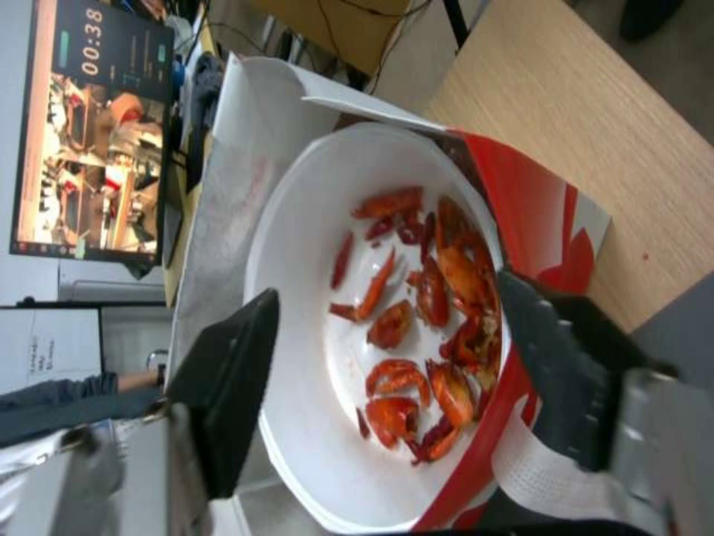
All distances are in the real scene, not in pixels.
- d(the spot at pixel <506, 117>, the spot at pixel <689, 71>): 85.6 cm.
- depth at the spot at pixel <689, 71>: 92.6 cm.
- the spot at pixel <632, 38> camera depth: 99.9 cm.
